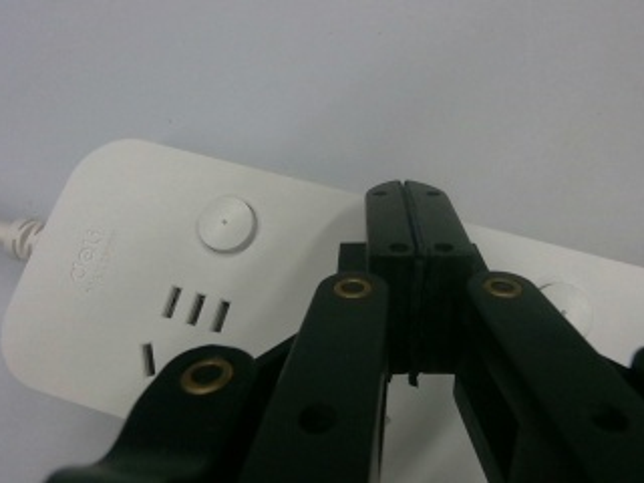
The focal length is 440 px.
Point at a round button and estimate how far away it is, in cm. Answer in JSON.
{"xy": [226, 220], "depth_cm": 10.9}
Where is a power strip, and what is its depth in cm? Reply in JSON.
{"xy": [184, 256], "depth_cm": 10.9}
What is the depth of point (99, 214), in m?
0.113
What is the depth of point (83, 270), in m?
0.109
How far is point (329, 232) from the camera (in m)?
0.111
